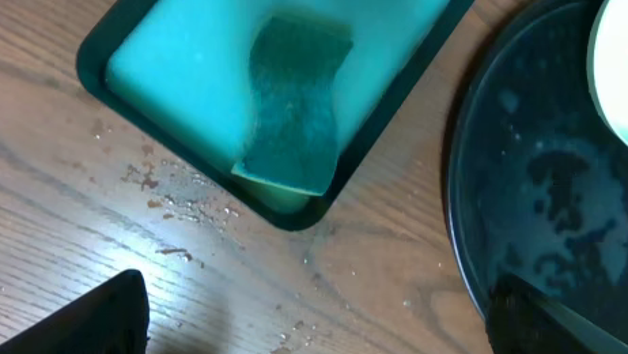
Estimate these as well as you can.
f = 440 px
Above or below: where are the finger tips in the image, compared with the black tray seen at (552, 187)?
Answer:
below
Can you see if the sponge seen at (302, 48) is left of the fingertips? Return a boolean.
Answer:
true
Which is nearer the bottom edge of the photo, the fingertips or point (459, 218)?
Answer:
the fingertips
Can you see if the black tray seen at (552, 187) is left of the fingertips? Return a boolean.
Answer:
false
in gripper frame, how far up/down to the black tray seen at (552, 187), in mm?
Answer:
down: 128 millimetres
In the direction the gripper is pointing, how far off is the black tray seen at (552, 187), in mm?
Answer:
246 millimetres
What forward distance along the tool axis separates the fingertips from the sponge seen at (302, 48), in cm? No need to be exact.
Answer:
23 centimetres
